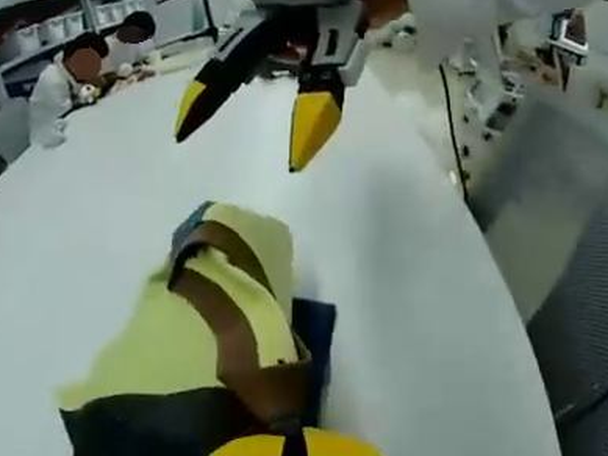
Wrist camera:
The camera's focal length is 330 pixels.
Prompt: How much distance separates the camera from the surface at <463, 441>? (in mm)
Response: 220 millimeters.

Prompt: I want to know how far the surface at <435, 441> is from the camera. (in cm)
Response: 22.6 centimeters.

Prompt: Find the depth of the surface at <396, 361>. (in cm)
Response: 31.8 centimeters.

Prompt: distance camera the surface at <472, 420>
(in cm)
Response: 23.8 centimeters.

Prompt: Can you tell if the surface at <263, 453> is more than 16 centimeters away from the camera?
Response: No.

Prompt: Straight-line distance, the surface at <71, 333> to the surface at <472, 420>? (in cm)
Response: 50.6 centimeters.

